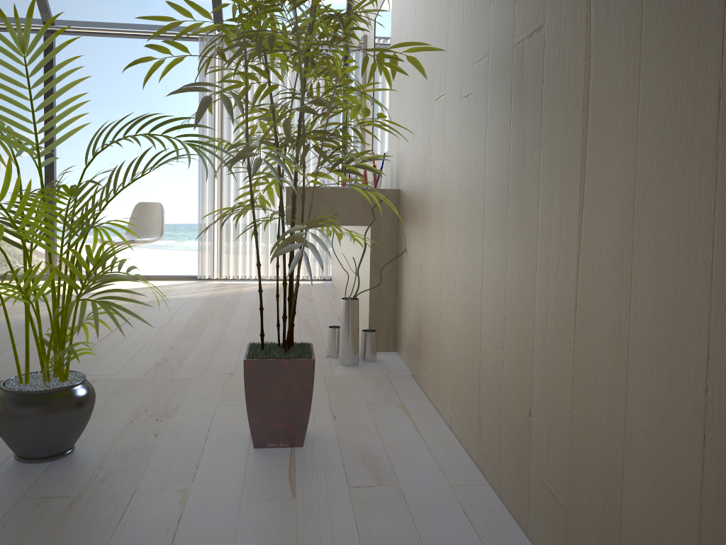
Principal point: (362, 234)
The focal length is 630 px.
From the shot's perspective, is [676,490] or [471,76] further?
[471,76]

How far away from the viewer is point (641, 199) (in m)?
0.94

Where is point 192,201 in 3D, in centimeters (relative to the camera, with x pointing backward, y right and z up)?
(-1537, -418, 81)

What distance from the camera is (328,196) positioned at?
9.56ft

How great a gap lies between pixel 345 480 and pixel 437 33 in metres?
1.52

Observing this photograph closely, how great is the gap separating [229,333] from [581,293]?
8.21 ft

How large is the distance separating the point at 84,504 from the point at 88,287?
55 cm

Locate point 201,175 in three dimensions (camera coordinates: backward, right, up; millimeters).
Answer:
(-5283, -1358, 498)

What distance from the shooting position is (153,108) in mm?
15038

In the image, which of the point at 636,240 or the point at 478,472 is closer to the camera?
the point at 636,240

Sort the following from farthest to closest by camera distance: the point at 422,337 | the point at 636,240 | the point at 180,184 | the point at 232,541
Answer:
the point at 180,184 → the point at 422,337 → the point at 232,541 → the point at 636,240

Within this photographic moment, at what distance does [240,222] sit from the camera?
5.33 metres

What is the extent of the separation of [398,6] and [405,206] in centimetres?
101

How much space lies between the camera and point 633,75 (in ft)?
3.19

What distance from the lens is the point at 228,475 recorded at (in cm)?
163

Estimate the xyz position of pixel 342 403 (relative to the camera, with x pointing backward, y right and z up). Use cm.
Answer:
(-222, -7, -60)

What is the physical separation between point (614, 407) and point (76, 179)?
50.3 ft

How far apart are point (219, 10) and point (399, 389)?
3924 millimetres

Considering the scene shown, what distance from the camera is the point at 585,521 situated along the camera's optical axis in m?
1.10

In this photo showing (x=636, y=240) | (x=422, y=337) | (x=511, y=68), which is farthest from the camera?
(x=422, y=337)

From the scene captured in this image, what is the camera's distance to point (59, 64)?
158 centimetres

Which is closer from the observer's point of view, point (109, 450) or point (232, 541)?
point (232, 541)

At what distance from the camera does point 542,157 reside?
131cm
